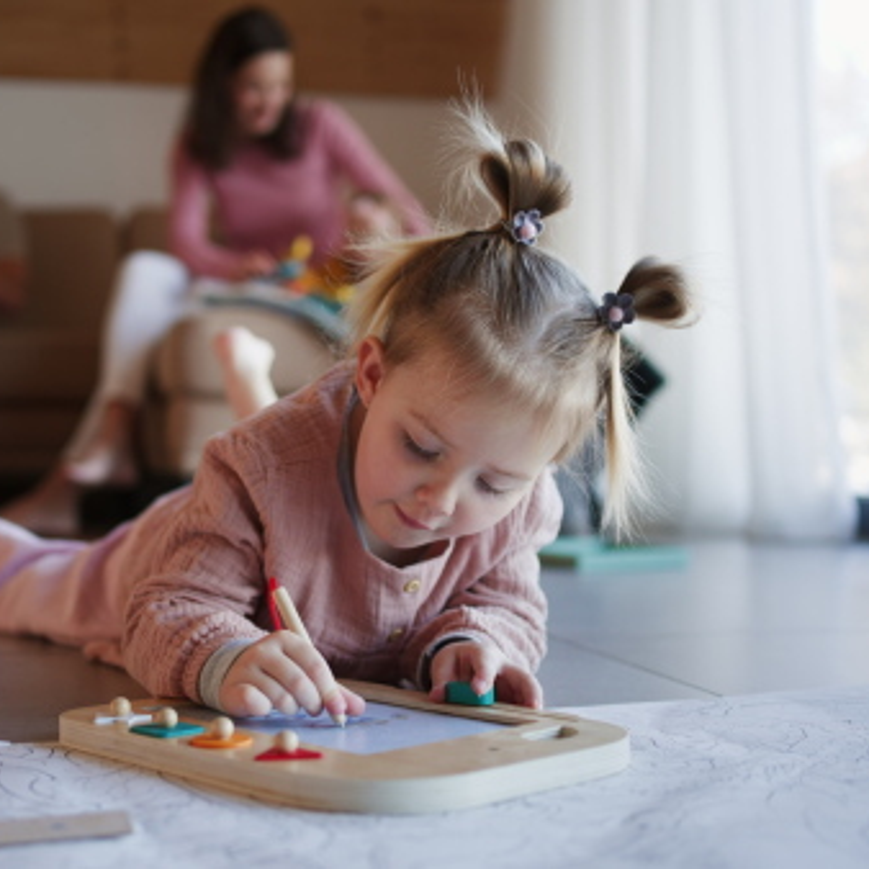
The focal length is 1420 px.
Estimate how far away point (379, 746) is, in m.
0.804
